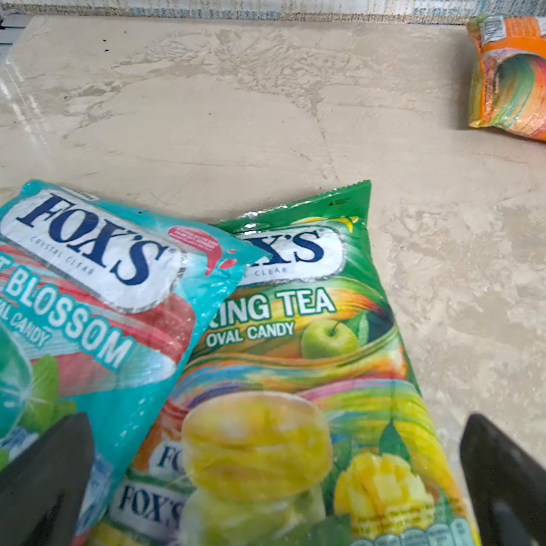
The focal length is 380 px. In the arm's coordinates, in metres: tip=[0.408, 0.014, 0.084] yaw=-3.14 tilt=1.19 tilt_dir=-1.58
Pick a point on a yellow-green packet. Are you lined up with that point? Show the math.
Yellow-green packet: at (280, 336)
Where the gripper would land if lowered straight down: (265, 473)
Gap right in the image: about 0.006 m
Gap up in the image: about 0.043 m
Image right, in the arm's axes = (cos(yaw), sin(yaw)) = (cos(-3.14), sin(-3.14)) = (-1.000, -0.002)
Image up, in the arm's axes = (-sin(yaw), cos(yaw)) = (0.002, -1.000)
Move = gap right * image right + gap up * image up = 0.006 * (-1.000, -0.002) + 0.043 * (0.002, -1.000) = (-0.006, -0.043) m
Target = tip + move = (0.408, 0.014) + (-0.006, -0.043) = (0.402, -0.029) m
Length of the move = sqrt((-0.006)^2 + (-0.043)^2) = 0.043 m
Lined up (within 0.02 m)? 0.043 >= 0.02, so no
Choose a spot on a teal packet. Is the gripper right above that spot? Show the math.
Teal packet: at (32, 313)
Where the gripper would land if lowered straight down: (265, 473)
Gap right in the image: about -0.086 m
Gap up in the image: about 0.045 m
Image right, in the arm's axes = (cos(yaw), sin(yaw)) = (cos(-3.14), sin(-3.14)) = (-1.000, -0.002)
Image up, in the arm's axes = (-sin(yaw), cos(yaw)) = (0.002, -1.000)
Move = gap right * image right + gap up * image up = -0.086 * (-1.000, -0.002) + 0.045 * (0.002, -1.000) = (0.086, -0.045) m
Target = tip + move = (0.408, 0.014) + (0.086, -0.045) = (0.494, -0.031) m
Length of the move = sqrt(0.086^2 + (-0.045)^2) = 0.097 m
Lined up (within 0.02 m)? 0.097 >= 0.02, so no
